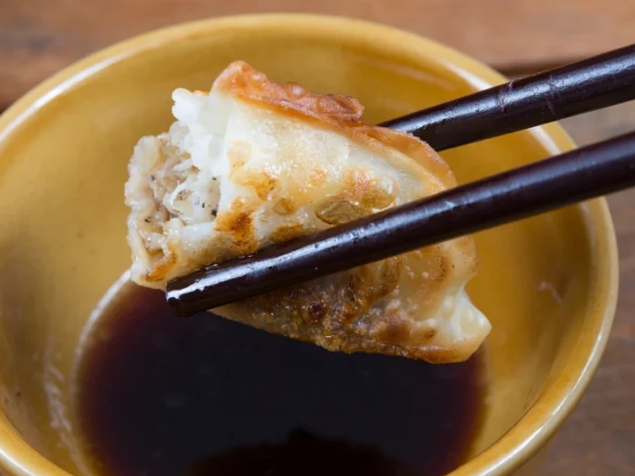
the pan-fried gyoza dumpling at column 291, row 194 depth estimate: 0.18 m
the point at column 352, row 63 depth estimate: 0.23 m
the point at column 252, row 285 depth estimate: 0.18 m
